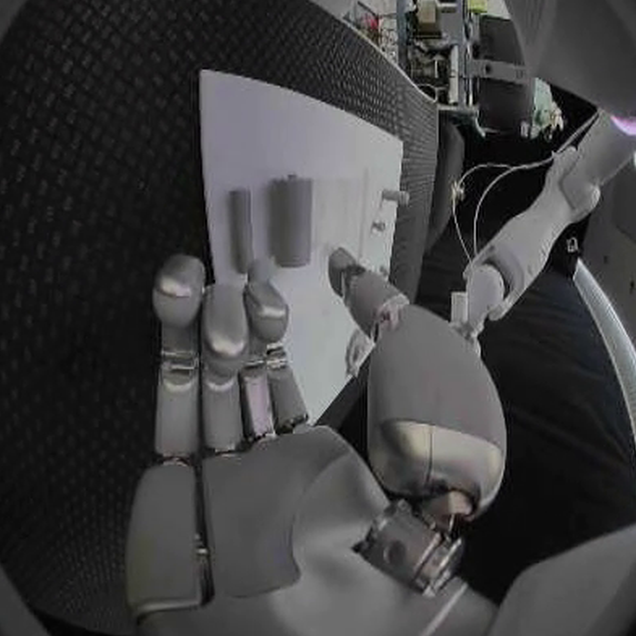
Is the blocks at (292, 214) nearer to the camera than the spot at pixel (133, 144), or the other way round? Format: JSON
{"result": "spot at pixel (133, 144)"}
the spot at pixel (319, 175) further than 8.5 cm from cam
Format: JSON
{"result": true}
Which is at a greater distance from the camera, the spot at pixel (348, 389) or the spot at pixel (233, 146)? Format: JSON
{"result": "spot at pixel (348, 389)"}
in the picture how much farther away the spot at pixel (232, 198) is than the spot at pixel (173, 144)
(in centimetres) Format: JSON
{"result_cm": 4.1}
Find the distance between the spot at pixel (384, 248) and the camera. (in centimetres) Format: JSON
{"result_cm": 39.5}
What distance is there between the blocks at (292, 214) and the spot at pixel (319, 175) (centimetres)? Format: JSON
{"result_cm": 7.0}
